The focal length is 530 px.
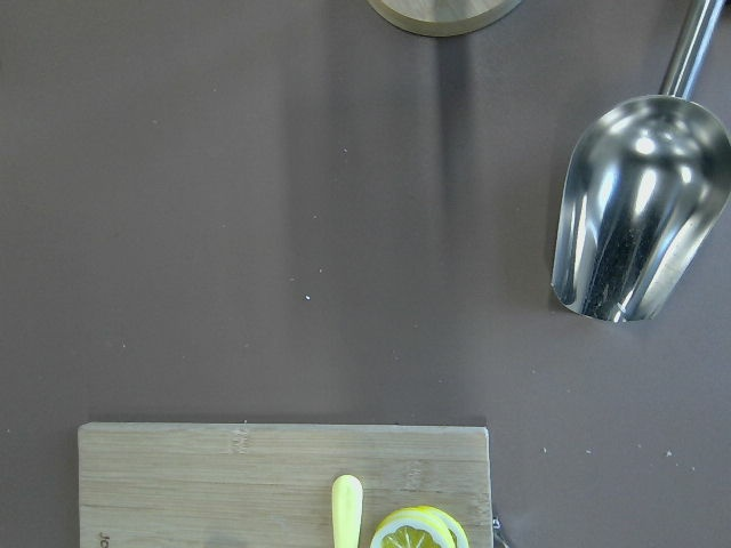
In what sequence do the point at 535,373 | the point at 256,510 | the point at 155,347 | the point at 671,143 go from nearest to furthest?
1. the point at 671,143
2. the point at 535,373
3. the point at 256,510
4. the point at 155,347

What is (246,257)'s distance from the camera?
1.393ft

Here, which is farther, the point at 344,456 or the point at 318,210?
the point at 318,210

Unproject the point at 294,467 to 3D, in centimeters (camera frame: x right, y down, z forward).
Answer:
(-5.5, 14.7, 39.7)

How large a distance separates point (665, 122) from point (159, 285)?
391 millimetres

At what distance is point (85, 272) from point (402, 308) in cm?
27.6

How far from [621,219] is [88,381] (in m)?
0.44

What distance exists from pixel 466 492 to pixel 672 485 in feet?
0.45

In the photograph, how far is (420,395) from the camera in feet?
1.28

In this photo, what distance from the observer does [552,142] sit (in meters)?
0.38

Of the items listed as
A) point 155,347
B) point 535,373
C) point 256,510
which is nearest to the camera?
point 535,373

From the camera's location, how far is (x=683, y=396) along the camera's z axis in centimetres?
35.6

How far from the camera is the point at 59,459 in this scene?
1.478 feet

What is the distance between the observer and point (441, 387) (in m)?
0.39

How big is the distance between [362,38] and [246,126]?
0.12 meters

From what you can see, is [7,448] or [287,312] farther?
[7,448]

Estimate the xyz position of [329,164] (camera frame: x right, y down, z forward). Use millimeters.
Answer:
(-29, -84, 415)

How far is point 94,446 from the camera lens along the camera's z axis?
43.3 cm

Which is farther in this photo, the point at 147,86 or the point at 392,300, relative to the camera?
the point at 147,86

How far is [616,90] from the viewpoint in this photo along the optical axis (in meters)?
0.38

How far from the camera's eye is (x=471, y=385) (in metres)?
0.39

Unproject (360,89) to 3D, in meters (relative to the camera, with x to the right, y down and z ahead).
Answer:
(-0.005, -0.143, 0.413)

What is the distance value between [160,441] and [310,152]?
0.851 feet
